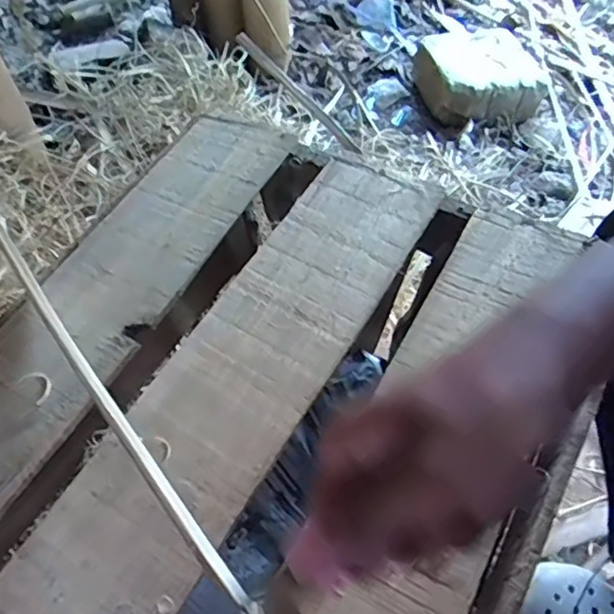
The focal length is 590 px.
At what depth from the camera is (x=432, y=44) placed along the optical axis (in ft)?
3.840

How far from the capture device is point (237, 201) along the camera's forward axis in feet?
1.445

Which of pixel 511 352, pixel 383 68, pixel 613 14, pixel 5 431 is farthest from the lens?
pixel 613 14

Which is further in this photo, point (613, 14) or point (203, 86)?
point (613, 14)

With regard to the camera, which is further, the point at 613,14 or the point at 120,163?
the point at 613,14

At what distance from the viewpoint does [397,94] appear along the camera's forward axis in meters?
1.196

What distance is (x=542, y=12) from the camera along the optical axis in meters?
1.339

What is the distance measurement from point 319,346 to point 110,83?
0.708 m

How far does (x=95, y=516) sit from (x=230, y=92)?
0.805 metres

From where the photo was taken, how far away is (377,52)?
125.9 cm

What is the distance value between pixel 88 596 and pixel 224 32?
1.110 m

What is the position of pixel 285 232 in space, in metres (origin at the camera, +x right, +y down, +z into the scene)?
(-0.016, -0.054, 0.423)

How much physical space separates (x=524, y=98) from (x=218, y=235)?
0.871 m

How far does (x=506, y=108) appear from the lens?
1089 millimetres

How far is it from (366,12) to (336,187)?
1.031m

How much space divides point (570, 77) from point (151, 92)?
86.1cm

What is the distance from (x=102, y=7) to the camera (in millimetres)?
1220

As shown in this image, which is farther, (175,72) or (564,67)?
(564,67)

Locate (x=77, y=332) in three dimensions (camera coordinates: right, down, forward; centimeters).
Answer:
(-15.1, 1.7, 38.3)

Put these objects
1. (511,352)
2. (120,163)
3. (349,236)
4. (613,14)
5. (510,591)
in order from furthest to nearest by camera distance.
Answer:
(613,14) → (120,163) → (349,236) → (510,591) → (511,352)

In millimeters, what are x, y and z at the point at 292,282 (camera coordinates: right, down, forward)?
(-10, -17, 400)

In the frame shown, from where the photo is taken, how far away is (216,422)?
34.5 centimetres

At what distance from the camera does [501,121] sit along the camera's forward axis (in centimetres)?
109.9
